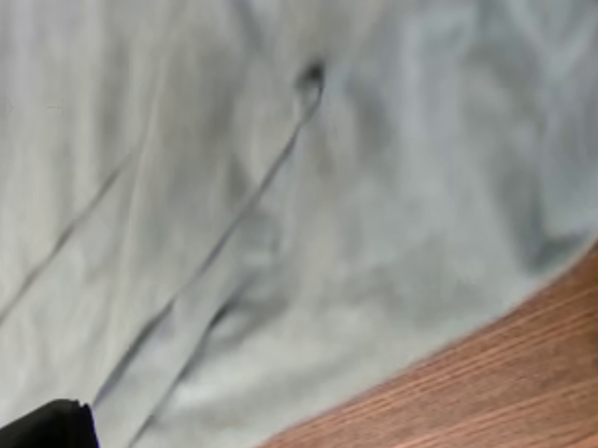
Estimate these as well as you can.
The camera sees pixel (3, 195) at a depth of 10.1 inches.
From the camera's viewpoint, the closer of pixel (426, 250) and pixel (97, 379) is pixel (426, 250).
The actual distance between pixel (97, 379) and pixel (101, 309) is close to 1.3 inches.
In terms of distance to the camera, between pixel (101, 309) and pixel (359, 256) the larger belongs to pixel (101, 309).
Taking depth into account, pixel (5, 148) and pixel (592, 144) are 7.7 inches apart.
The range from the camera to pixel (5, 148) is 9.7 inches.
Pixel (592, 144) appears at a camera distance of 6.7 inches.
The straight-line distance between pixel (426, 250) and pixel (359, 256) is 0.9 inches.
